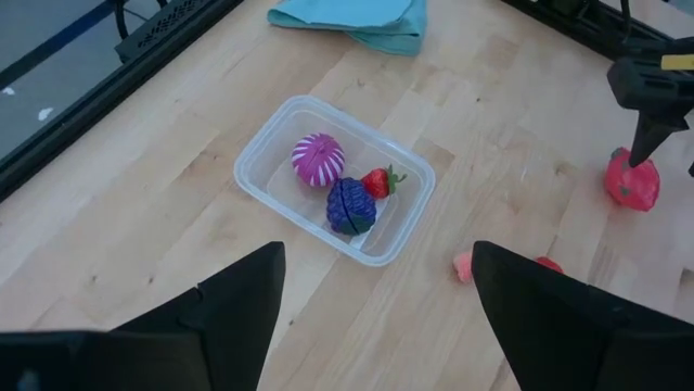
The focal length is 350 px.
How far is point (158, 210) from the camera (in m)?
0.356
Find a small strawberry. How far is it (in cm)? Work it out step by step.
Location: (380, 180)
Opposite edges: (374, 170), (394, 190)
Span in the image = sqrt((394 - 374)**2 + (190 - 170)**2) = 28 px
Physical span ~ 3.0 cm
Distance from the camera = focal length * physical span / span in the image = 350 * 3.0 / 28 = 37.5 cm
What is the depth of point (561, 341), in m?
0.069
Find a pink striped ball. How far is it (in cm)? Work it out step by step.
Location: (317, 153)
Opposite edges: (292, 160), (344, 160)
Span in the image = 344 - 292 = 52 px
Physical span ~ 5.3 cm
Distance from the camera = focal length * physical span / span in the image = 350 * 5.3 / 52 = 35.7 cm
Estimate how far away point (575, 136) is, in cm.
45.0
